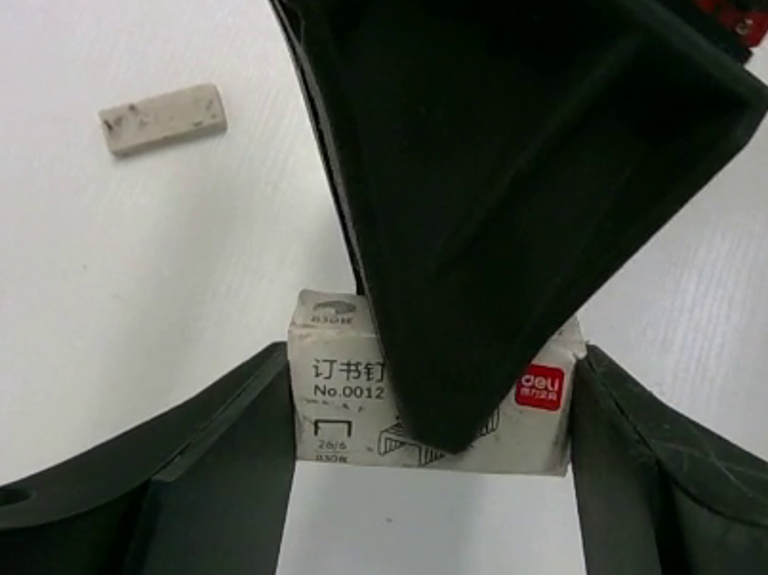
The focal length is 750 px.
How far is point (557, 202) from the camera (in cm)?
11.6
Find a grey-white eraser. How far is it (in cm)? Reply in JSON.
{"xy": [181, 115], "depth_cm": 34.5}
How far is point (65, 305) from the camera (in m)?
0.34
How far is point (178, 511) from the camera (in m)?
0.09
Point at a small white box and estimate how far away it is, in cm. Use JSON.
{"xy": [347, 421], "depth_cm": 13.7}
